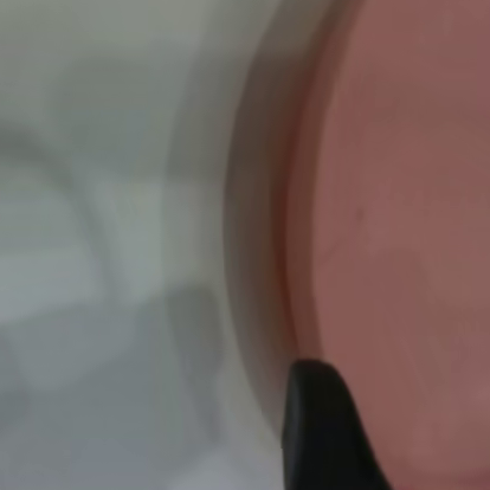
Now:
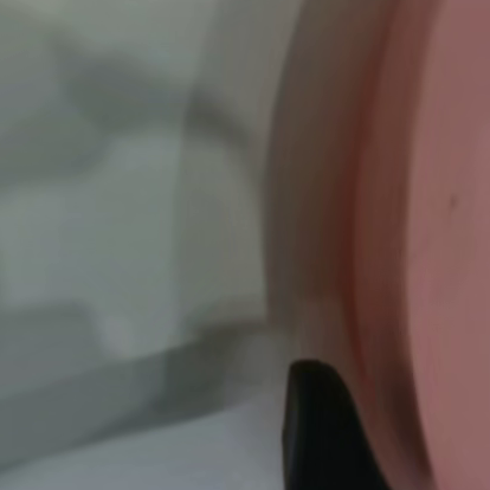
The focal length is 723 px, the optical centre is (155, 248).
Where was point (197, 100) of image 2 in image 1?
[179, 122]
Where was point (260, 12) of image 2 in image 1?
[225, 63]
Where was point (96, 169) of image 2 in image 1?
[108, 166]
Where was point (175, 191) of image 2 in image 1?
[162, 185]
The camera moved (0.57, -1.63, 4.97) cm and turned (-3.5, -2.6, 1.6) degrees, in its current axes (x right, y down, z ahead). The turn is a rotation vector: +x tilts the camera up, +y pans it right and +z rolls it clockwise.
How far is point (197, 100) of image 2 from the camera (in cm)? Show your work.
Same point in image 1: (179, 122)
Lens distortion: small
Corrected for the turn = (179, 122) rotated by (3.5, 2.6, -1.6) degrees = (208, 74)
Shift in y = 74 - 100 = -26 px
Pixels from centre = 74 - 248 = -174 px
Depth = (focal length * move down - pixels from centre * move ahead) / shift = (723 * (-1.63) - (-174) * 4.97) / (-26) = (-1178.49 - (-864.78)) / (-26) = -313.71 / (-26) = 12.1 cm
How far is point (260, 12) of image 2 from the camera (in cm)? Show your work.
Same point in image 1: (225, 63)
Lens distortion: small
Corrected for the turn = (225, 63) rotated by (3.5, 2.6, -1.6) degrees = (254, 12)
Shift in x = 254 - 260 = -6 px, too small to triangulate
Depth ~ 13.3 cm
